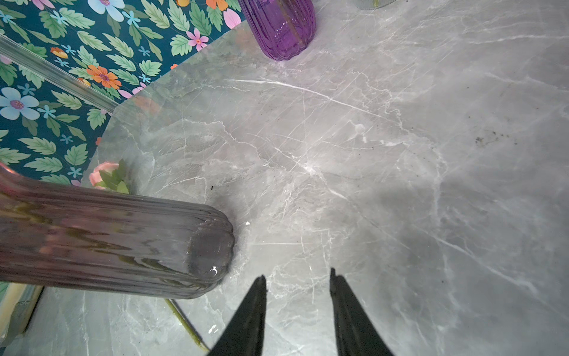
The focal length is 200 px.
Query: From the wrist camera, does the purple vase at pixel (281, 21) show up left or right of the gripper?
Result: left
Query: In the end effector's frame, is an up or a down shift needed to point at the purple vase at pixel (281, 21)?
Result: Up
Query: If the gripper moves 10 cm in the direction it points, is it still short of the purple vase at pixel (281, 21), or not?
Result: Yep
